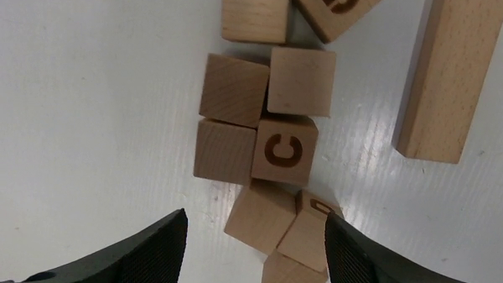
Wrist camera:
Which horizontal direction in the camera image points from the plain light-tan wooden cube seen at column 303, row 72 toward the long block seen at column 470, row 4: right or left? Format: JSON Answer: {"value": "right"}
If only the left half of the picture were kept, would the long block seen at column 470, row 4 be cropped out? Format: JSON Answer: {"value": "yes"}
